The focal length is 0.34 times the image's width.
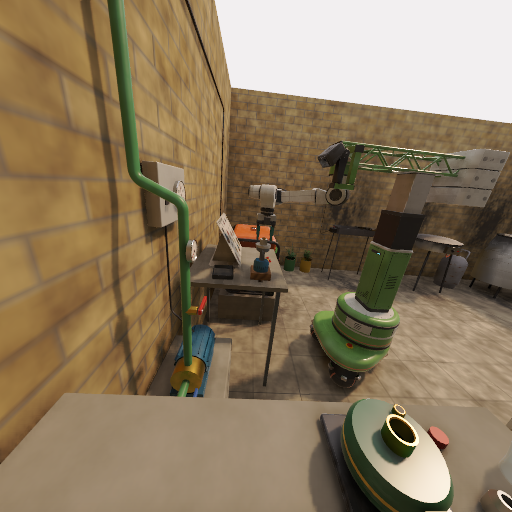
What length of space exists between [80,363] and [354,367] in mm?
1338

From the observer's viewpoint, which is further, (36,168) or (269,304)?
(269,304)

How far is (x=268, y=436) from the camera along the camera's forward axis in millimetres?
320

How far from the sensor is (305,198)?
44.81 inches

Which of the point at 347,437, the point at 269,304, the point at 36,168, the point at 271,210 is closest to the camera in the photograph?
the point at 347,437

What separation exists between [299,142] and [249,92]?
2.869 ft

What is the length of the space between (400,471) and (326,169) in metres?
3.06

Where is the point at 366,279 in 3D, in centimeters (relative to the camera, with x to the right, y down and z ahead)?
(74.6, 15.9, 130.0)

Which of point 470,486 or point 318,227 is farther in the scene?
point 318,227

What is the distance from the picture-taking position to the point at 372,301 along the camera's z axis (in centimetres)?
124.7

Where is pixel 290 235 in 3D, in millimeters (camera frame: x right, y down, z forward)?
(553, -328, 3083)

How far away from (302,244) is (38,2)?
10.037 ft

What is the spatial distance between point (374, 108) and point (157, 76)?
9.822ft

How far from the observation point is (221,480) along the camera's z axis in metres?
0.27

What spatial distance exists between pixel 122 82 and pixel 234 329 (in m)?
1.66

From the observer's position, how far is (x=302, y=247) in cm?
315.8

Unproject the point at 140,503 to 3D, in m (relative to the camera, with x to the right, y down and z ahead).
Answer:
(-0.145, 0.312, 0.242)

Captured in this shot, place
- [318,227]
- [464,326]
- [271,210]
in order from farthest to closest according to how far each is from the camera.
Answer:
1. [318,227]
2. [464,326]
3. [271,210]

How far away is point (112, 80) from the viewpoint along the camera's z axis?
44.0 centimetres

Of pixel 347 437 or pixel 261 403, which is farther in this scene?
pixel 261 403

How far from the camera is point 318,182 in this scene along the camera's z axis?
2.82 m

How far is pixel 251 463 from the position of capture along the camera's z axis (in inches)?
11.30

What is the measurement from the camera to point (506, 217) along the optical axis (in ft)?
10.12
